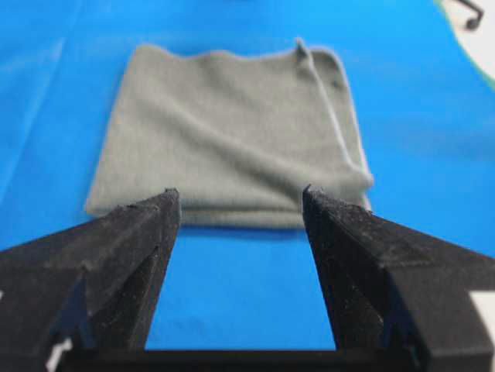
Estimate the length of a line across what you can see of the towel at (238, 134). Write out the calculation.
Real size ≈ 24.3 cm
Edges: (106, 134), (359, 134)
Apparent size = 359 − 106 = 253 px
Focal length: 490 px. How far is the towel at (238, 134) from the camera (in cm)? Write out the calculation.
Distance = focal length × real size ÷ apparent size = 490 × 24.3 ÷ 253 = 47.1 cm
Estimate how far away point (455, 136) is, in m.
0.499
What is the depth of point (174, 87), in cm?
52.0
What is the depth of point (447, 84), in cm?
56.0
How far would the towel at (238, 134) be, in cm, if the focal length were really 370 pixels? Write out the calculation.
Distance = focal length × real size ÷ apparent size = 370 × 24.3 ÷ 253 = 35.5 cm
